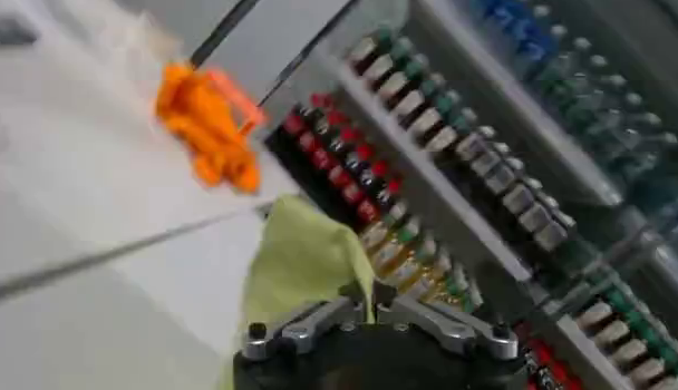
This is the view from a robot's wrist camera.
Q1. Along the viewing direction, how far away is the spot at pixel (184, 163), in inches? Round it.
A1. 22 inches

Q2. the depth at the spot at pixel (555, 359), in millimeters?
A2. 1198 millimeters

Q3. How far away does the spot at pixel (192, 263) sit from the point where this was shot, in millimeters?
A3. 418 millimeters

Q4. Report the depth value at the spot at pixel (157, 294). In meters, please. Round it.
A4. 0.35 meters

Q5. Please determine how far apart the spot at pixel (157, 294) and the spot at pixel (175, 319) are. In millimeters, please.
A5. 29 millimeters

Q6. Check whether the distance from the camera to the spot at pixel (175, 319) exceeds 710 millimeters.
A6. nope

